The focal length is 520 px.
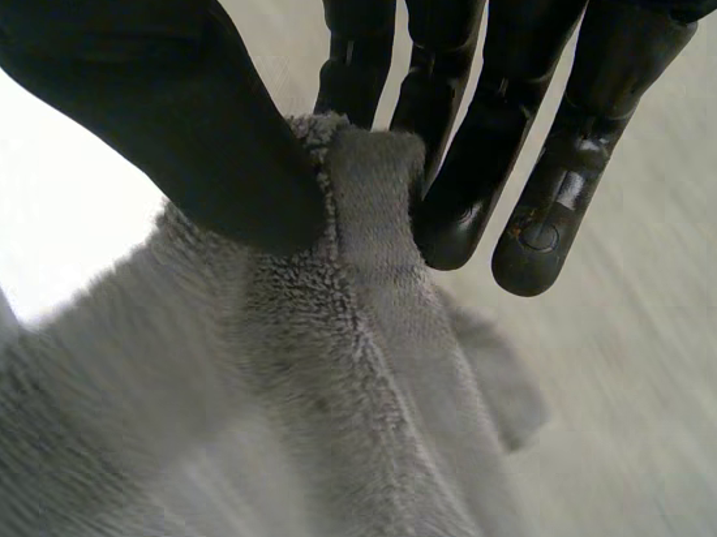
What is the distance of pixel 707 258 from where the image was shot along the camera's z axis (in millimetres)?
483

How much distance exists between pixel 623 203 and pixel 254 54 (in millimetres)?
451

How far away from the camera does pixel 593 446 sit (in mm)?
524

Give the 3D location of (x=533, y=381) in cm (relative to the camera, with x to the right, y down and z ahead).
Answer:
(18.7, 12.0, 54.0)

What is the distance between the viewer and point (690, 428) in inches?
19.47

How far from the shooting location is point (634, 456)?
0.512 meters

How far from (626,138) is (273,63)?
15.83 inches

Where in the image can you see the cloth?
[218, 456]

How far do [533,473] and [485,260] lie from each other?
0.780 ft

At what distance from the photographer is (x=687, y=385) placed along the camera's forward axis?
1.619 feet

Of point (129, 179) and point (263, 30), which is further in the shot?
point (263, 30)

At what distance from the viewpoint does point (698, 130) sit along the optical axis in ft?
1.578

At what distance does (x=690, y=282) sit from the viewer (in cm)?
48.9

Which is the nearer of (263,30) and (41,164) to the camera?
(41,164)

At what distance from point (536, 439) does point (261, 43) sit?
55.5 centimetres

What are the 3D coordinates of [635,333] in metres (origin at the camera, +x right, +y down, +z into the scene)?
(0.279, 0.065, 0.507)

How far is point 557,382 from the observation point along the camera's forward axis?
1.749 ft
